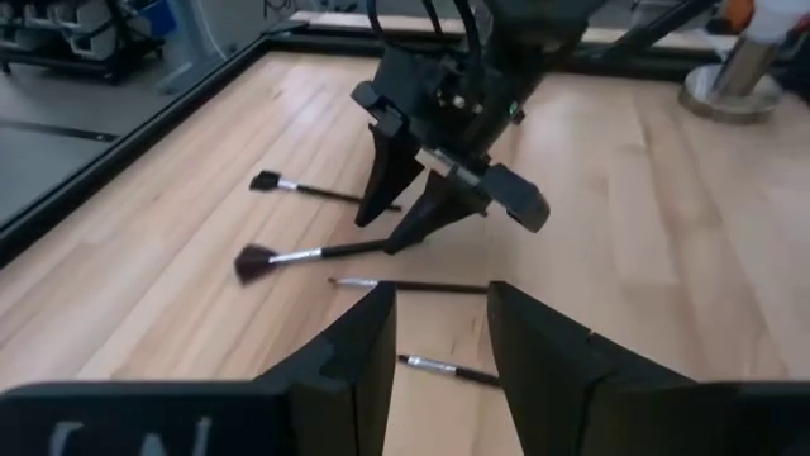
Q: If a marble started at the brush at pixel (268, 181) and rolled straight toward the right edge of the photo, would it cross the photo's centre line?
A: yes
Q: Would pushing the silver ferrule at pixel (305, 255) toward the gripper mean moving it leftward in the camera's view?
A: no
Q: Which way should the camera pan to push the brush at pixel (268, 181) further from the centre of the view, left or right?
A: right
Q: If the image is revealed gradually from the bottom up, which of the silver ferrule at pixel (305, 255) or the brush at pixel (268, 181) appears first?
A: the silver ferrule
